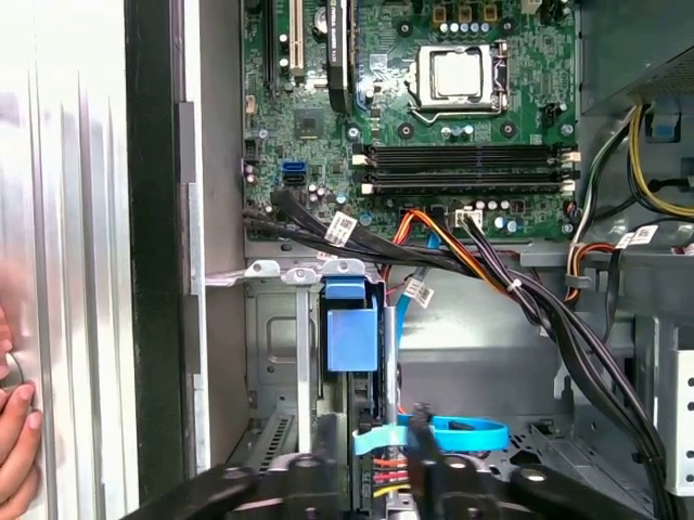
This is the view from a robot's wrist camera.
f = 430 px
the motherboard distance from lens:
0.31 metres
true width of the blue block near (352, 329):
0.02 metres
the blue block near (352, 329) depth value:
0.18 metres
